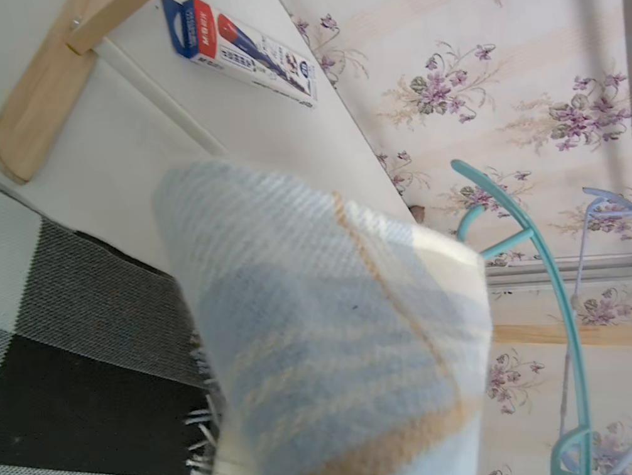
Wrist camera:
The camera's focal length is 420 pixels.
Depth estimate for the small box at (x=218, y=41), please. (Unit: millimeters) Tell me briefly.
From where the picture was taken, the small box at (x=218, y=41) is about 407 mm away.
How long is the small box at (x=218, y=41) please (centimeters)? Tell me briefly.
Judging from the image, the small box at (x=218, y=41) is about 18.6 cm long.
